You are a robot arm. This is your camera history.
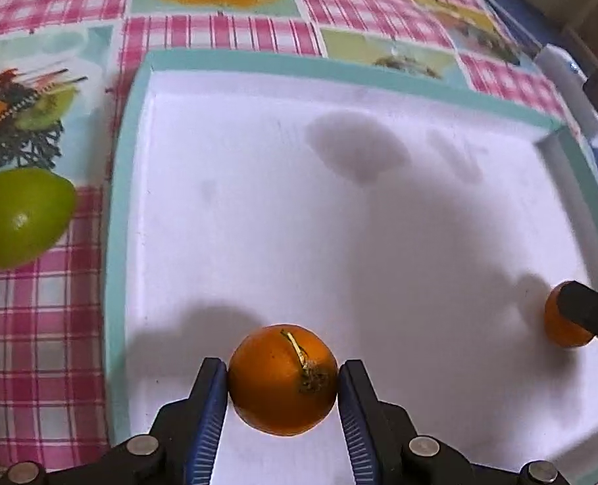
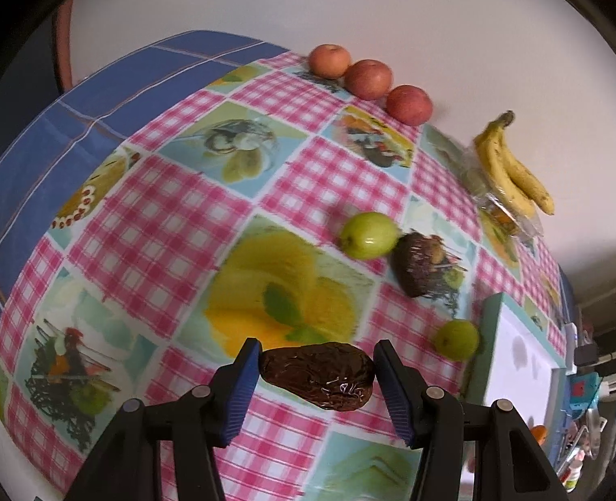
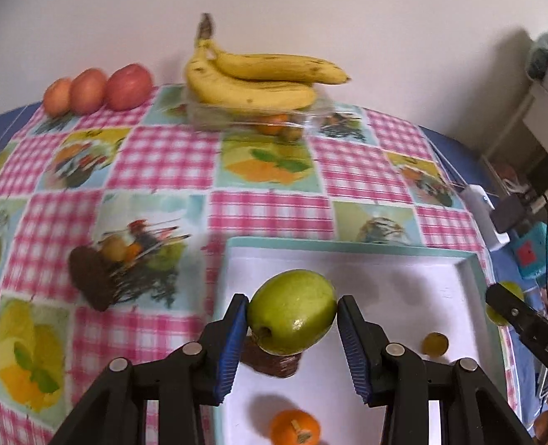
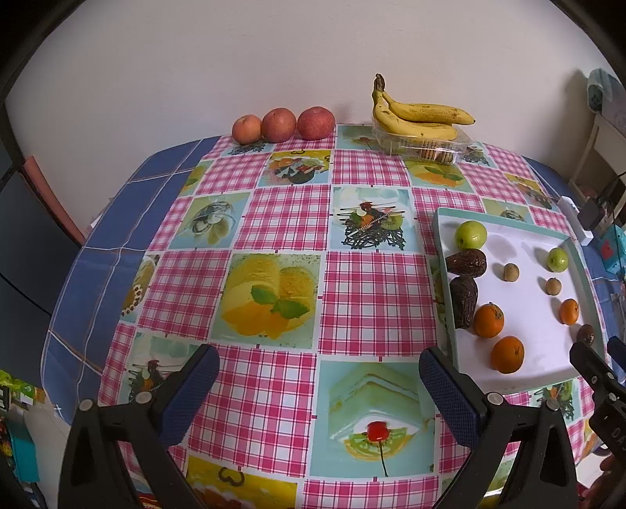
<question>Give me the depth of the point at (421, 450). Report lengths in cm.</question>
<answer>Roughly 16.4 cm.</answer>
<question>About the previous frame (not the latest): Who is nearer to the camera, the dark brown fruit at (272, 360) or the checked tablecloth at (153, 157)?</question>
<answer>The dark brown fruit.</answer>
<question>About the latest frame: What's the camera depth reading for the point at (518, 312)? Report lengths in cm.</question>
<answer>Roughly 21.9 cm.</answer>
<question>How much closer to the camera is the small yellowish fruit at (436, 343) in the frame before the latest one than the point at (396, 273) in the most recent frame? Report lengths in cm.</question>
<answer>8.7 cm.</answer>
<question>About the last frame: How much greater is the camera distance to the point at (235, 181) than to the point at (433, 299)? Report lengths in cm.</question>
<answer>Roughly 13.8 cm.</answer>
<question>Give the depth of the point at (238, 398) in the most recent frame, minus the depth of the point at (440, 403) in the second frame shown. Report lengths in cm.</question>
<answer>14.7 cm.</answer>
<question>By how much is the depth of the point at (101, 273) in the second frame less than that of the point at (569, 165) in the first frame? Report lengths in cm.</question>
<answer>11.4 cm.</answer>
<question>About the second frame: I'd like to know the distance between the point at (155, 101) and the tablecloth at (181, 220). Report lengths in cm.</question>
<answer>Roughly 19.9 cm.</answer>
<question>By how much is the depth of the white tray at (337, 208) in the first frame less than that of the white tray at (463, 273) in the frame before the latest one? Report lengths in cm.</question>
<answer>6.3 cm.</answer>
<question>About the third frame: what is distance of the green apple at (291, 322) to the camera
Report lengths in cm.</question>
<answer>Roughly 9.8 cm.</answer>
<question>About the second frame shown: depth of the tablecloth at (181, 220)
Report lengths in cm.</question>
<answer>Roughly 17.9 cm.</answer>
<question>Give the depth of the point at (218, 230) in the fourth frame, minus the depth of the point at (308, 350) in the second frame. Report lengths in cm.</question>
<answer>22.4 cm.</answer>
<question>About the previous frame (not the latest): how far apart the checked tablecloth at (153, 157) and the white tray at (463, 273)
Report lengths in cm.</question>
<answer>Roughly 40.6 cm.</answer>
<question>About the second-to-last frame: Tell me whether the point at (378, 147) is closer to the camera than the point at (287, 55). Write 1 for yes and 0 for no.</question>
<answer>0</answer>
